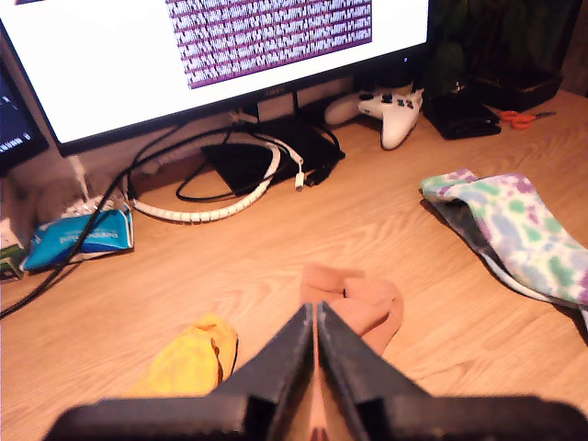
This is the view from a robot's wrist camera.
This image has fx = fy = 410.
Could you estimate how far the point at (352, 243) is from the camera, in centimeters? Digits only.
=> 48.6
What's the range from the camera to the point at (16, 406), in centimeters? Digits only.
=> 35.7
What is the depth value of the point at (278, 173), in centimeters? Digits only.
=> 59.0
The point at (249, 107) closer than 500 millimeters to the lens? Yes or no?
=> No.
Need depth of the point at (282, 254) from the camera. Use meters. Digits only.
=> 0.480
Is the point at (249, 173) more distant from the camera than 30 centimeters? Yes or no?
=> Yes.
